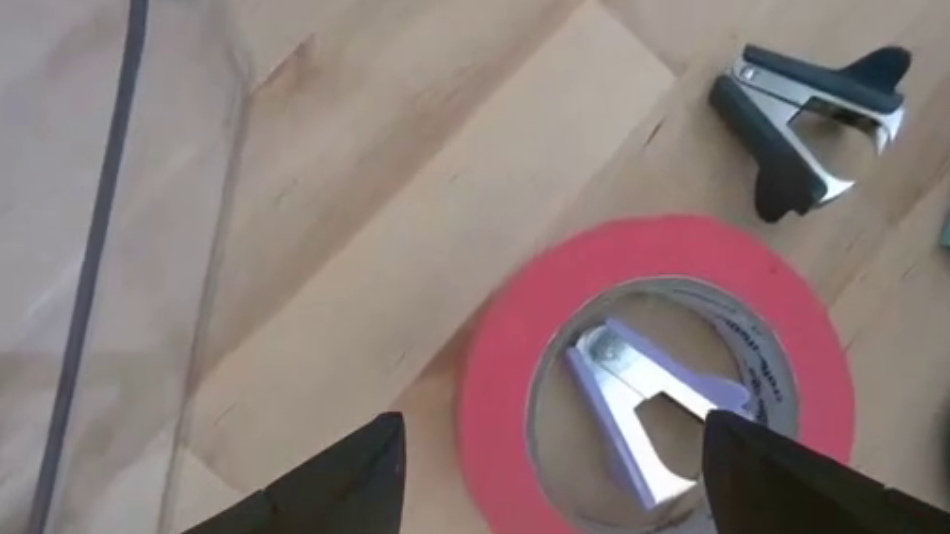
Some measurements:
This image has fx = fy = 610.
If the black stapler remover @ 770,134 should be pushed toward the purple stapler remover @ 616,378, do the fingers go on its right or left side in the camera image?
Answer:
Right.
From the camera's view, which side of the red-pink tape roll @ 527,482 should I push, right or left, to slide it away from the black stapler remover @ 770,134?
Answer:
Right.
